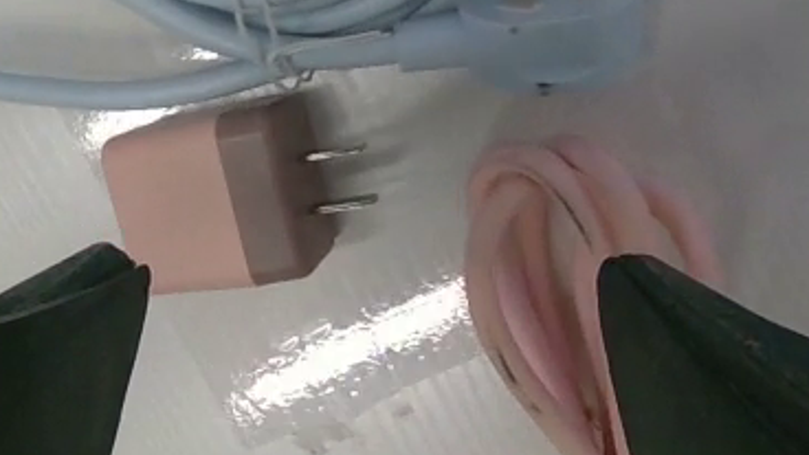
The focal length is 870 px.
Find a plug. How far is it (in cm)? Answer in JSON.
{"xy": [220, 192], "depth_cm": 19.7}
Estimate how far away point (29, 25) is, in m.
0.226
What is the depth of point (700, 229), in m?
0.185
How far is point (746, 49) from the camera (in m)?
0.195
